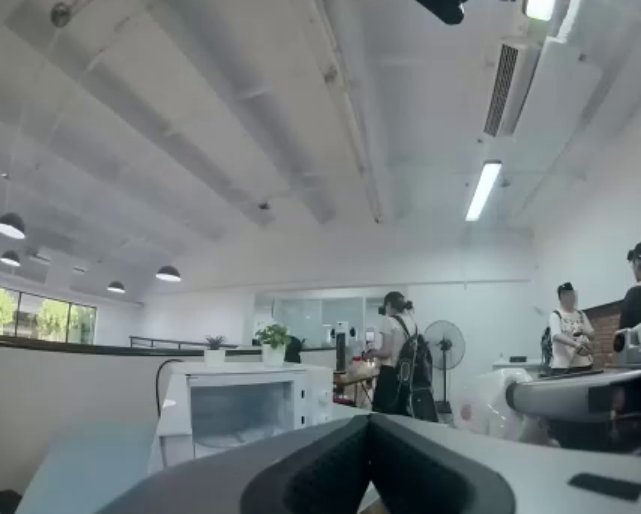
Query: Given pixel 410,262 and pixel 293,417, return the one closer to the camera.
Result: pixel 293,417
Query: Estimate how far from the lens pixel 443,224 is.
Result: ~386 centimetres
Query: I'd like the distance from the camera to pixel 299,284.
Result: ~441 centimetres
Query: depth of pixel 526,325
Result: ~272 centimetres
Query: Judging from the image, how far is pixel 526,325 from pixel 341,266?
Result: ~351 centimetres
